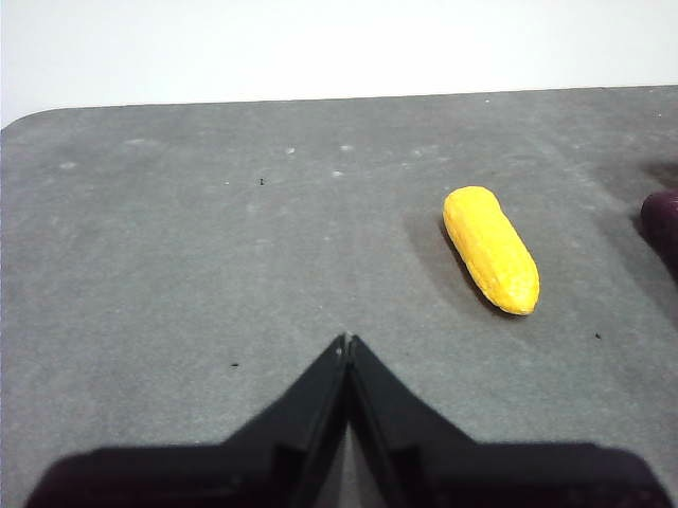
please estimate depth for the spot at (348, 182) ~46.9cm.
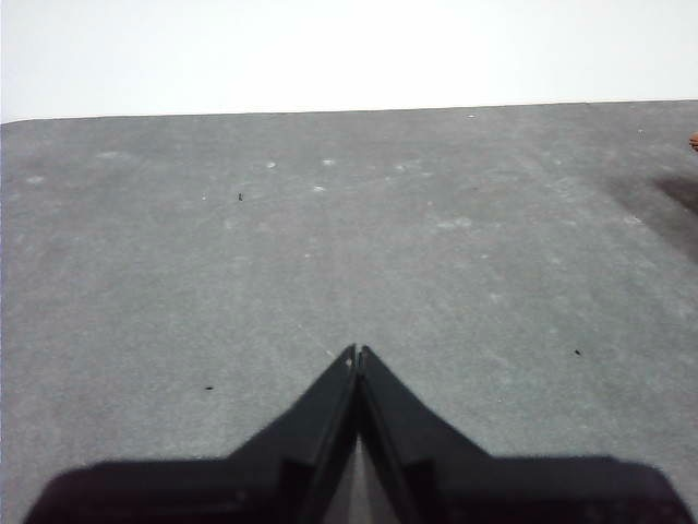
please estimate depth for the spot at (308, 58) ~66.9cm.
